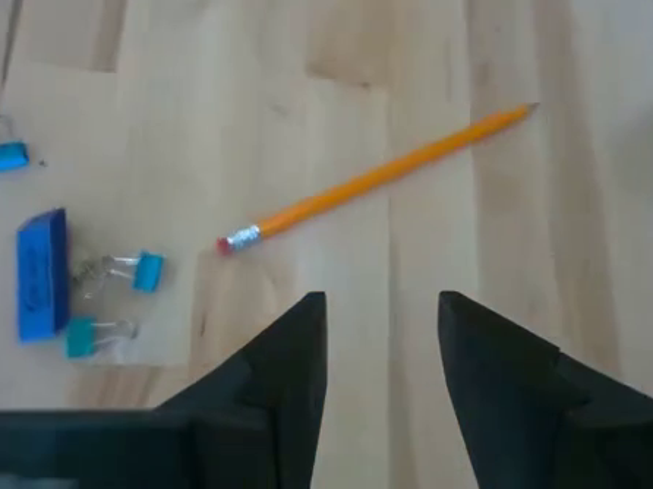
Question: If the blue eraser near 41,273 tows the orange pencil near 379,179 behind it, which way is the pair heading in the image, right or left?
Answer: left

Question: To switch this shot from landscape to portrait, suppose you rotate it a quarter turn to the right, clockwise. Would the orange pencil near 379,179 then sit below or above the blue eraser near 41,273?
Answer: below

